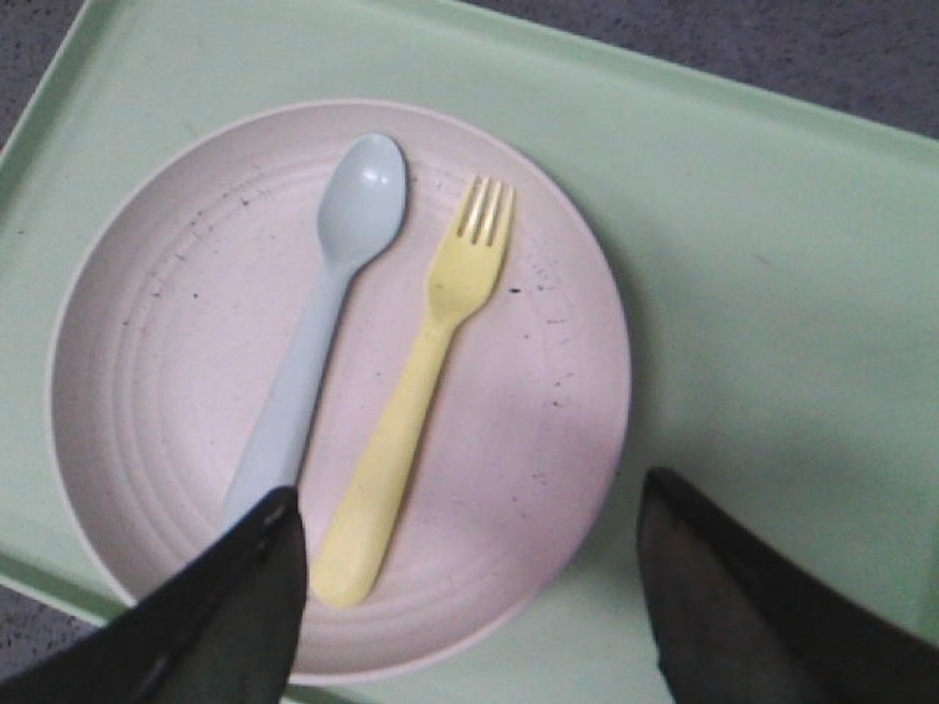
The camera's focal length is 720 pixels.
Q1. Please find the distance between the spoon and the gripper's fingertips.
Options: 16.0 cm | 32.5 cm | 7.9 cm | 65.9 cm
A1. 16.0 cm

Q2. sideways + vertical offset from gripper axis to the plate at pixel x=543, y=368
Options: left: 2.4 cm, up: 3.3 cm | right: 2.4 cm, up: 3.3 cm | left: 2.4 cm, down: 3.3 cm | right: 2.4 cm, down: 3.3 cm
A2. right: 2.4 cm, down: 3.3 cm

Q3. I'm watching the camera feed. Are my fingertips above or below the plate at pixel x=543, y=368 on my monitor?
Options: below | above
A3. below

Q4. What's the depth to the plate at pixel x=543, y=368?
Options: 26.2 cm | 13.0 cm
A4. 26.2 cm

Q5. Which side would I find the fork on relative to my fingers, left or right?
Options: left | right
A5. left

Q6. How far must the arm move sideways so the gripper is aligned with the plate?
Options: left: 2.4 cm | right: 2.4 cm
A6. right: 2.4 cm

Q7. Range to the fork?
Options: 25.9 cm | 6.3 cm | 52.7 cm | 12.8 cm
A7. 25.9 cm

